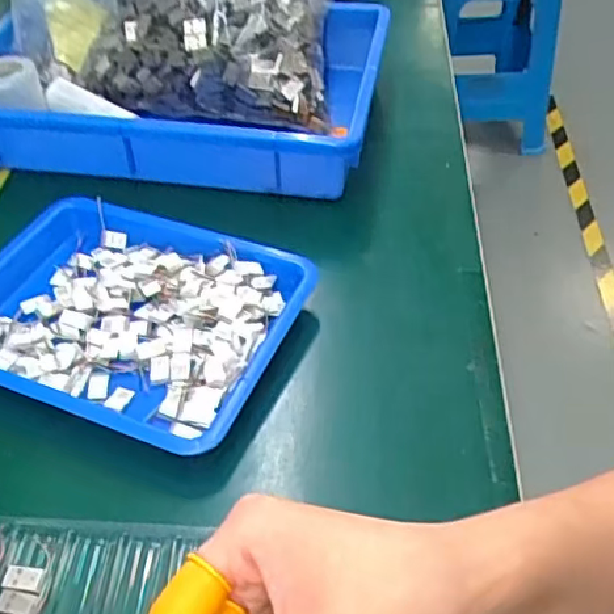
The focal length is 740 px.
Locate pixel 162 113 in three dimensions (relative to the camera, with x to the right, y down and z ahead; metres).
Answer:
(-0.131, -0.175, 0.668)

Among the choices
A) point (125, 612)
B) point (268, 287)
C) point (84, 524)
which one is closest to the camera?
point (125, 612)

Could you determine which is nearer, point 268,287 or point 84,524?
point 84,524

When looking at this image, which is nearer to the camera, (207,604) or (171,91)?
(207,604)

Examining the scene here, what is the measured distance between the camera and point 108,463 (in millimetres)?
425

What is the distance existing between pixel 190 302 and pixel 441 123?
0.313 meters

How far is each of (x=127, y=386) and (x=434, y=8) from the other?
617 millimetres

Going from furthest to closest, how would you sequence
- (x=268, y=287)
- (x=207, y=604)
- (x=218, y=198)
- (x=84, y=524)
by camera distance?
1. (x=218, y=198)
2. (x=268, y=287)
3. (x=84, y=524)
4. (x=207, y=604)

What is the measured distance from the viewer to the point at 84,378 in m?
0.454

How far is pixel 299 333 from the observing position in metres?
0.511

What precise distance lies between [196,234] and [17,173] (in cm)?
21.1

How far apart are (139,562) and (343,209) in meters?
0.331

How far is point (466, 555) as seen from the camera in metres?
0.247

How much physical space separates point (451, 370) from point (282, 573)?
256mm

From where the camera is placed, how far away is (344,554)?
0.238 m

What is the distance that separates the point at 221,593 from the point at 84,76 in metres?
0.552

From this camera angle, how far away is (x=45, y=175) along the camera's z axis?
62.7cm

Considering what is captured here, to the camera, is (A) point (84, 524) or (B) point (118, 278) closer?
(A) point (84, 524)

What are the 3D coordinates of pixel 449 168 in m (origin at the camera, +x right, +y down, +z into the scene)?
(0.118, -0.115, 0.623)

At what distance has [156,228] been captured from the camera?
52.6cm

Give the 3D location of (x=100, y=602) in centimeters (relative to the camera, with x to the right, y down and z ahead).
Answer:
(-10.1, 14.5, 35.6)

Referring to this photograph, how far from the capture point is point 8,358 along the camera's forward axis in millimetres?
459

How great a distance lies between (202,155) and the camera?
0.569 meters
